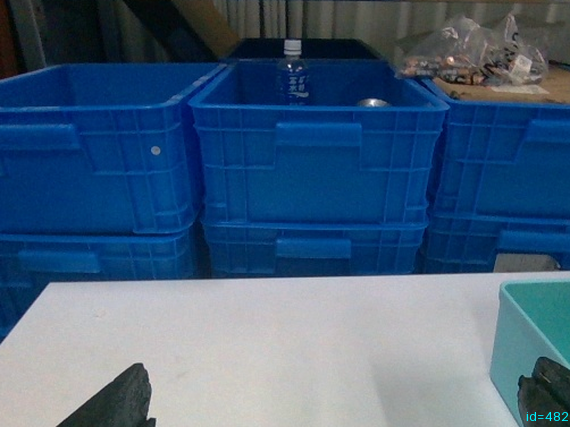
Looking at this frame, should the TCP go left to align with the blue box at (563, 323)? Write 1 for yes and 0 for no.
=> 0
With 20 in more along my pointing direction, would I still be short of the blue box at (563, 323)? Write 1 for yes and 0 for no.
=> 0
